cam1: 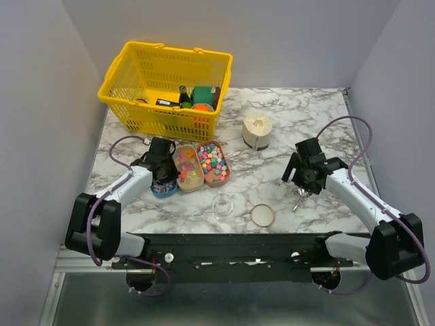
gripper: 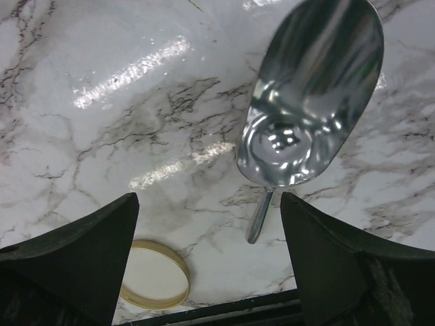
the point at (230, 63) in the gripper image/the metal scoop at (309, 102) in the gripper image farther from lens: point at (230, 63) in the gripper image
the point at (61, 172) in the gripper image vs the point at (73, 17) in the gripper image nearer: point at (73, 17) in the gripper image
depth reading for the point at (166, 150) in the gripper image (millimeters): 211
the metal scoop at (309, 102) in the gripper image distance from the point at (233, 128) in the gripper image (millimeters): 77
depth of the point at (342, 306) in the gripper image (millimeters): 79
